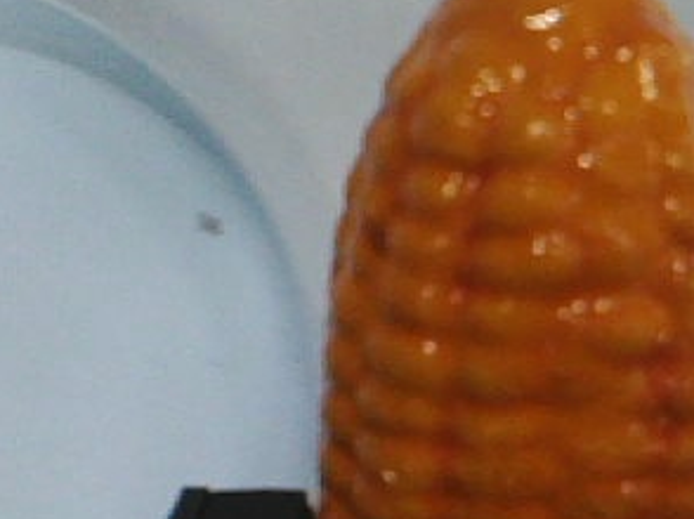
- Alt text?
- A glossy orange ear of corn beside a round, pale blue object on a light surface.
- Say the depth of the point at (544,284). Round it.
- 9 centimeters
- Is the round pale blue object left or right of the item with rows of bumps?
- Left
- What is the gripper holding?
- Nothing visible
